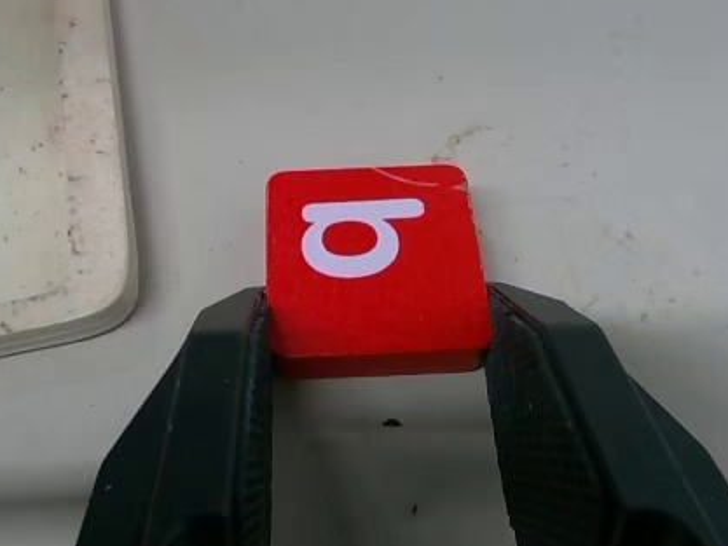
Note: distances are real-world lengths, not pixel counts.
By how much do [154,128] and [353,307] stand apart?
0.172 feet

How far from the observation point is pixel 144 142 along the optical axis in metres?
0.116

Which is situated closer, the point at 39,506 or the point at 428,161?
the point at 39,506

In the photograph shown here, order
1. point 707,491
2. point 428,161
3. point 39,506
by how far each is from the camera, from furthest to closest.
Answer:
point 428,161
point 39,506
point 707,491

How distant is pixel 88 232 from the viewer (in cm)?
10.2

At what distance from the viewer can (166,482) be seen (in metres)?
0.062

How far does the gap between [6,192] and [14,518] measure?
0.052 metres

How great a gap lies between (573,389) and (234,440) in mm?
34

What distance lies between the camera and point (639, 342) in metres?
0.108

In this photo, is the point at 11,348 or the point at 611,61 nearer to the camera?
the point at 11,348

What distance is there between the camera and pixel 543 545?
0.076 meters

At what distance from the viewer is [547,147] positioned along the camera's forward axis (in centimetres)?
12.3

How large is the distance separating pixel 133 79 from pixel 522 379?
0.087m

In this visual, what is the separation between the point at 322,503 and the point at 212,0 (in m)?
0.096

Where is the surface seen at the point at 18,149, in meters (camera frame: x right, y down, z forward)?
(-0.060, -0.021, 0.114)

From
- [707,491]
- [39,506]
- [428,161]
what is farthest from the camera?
[428,161]

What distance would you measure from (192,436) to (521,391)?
39 mm

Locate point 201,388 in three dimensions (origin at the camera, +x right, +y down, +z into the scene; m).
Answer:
(-0.017, 0.012, 0.071)

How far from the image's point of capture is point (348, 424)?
0.102m

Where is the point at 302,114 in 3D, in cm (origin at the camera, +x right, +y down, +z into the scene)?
(-1.1, -2.8, 12.1)

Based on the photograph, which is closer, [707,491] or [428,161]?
[707,491]

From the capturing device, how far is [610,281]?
4.42 inches

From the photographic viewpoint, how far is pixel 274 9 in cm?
13.2
